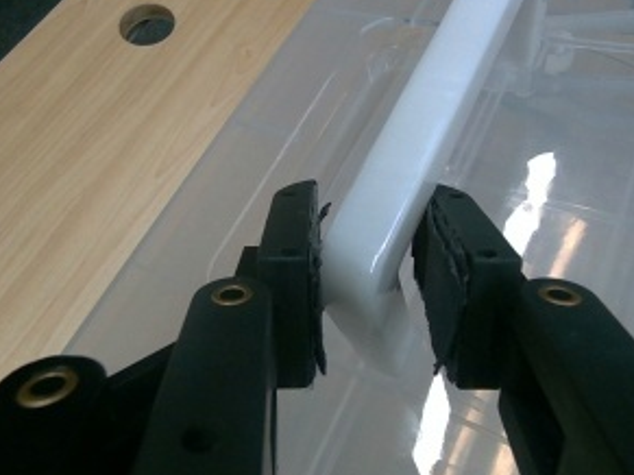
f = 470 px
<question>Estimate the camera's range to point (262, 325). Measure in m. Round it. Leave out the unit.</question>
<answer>0.07</answer>
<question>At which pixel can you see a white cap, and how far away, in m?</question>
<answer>not in the image</answer>
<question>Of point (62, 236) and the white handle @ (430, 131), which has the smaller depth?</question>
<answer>white handle @ (430, 131)</answer>
